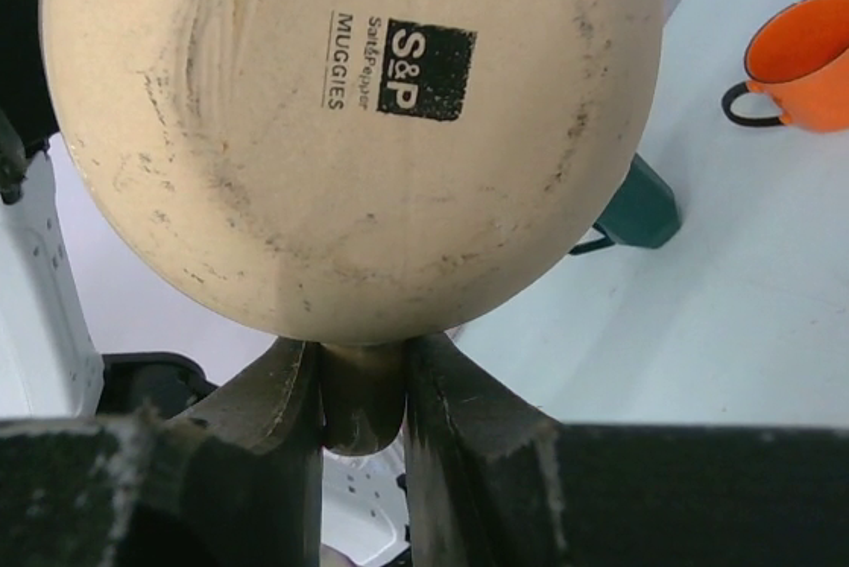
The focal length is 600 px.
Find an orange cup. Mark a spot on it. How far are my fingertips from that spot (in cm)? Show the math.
Where the fingertips would meet: at (364, 312), depth ≈ 14.9 cm
Orange cup: at (796, 58), depth ≈ 53.7 cm
Ahead = object depth − fingertip depth = 53.7 − 14.9 = 38.8 cm
Right of the fingertips ≈ 39.2 cm
Down from the fingertips ≈ -18.8 cm
Straight-line distance = √(ahead² + right² + down²) = √(38.8² + 39.2² + (-18.8)²) = 58.3 cm
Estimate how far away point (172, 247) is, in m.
0.09
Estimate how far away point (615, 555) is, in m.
0.03
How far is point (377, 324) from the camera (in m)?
0.09
